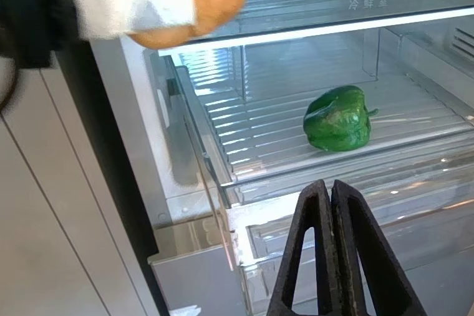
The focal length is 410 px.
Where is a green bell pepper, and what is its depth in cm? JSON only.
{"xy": [337, 118], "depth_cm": 50.5}
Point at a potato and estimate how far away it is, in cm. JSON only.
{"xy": [218, 4], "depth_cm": 25.2}
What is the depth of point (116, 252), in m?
0.578
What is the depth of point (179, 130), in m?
0.481
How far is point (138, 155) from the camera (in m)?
0.475
